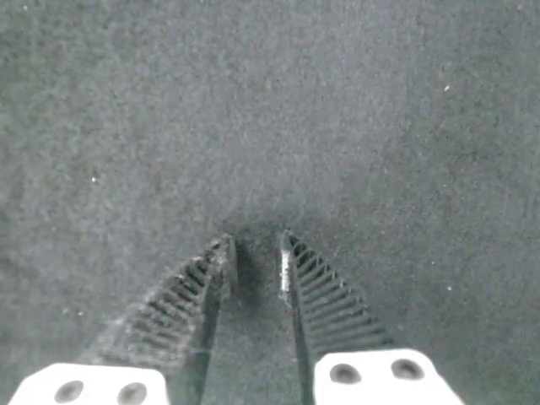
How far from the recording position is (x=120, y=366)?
7.6 cm

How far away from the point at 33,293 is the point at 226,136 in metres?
0.078

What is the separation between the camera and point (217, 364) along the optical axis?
0.128 m

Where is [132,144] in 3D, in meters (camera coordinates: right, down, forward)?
(-0.042, -0.016, 0.120)

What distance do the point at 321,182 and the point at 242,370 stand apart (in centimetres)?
6.9

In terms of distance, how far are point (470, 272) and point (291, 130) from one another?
0.080 meters

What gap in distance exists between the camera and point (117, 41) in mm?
117

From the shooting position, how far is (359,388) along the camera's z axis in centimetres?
7.2

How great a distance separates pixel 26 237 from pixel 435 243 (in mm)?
134

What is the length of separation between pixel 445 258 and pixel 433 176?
29 millimetres

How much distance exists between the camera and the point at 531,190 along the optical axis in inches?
5.30

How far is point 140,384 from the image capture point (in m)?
0.071

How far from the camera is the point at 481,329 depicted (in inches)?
5.41

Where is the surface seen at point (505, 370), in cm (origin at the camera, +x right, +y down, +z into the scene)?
(8.8, 6.4, 14.0)

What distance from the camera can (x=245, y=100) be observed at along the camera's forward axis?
0.123m

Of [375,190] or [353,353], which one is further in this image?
[375,190]

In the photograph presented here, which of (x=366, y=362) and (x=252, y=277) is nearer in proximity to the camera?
(x=366, y=362)

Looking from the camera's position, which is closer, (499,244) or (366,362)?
(366,362)

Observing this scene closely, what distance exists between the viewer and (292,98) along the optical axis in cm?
12.4

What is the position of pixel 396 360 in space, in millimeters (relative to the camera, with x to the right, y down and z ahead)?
(27, 33, 78)

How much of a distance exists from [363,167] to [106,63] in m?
0.087
